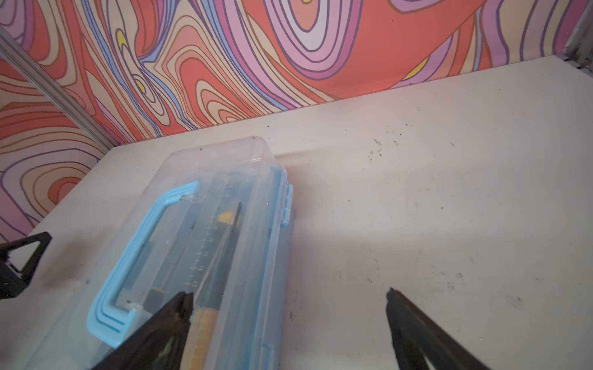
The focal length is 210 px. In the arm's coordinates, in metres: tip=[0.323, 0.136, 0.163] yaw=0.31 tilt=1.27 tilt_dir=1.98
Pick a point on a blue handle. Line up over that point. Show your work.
Blue handle: at (110, 320)
Where the gripper would land: (329, 354)
Offset right in the image: about -0.139 m
Offset up in the image: about 0.011 m
Image right, in the arm's axes = (cos(yaw), sin(yaw)) = (cos(0.31), sin(0.31)) = (0.952, 0.305)
Image up, in the arm's axes = (-sin(yaw), cos(yaw)) = (-0.305, 0.952)
Move = offset right * image right + offset up * image up = -0.139 * (0.952, 0.305) + 0.011 * (-0.305, 0.952) = (-0.136, -0.032) m
New position = tip + move = (0.323, 0.136) + (-0.136, -0.032) = (0.187, 0.104) m
Distance to move = sqrt((-0.136)^2 + (-0.032)^2) = 0.140 m
Lined up already (within 0.02 m)? 0.140 >= 0.02, so no
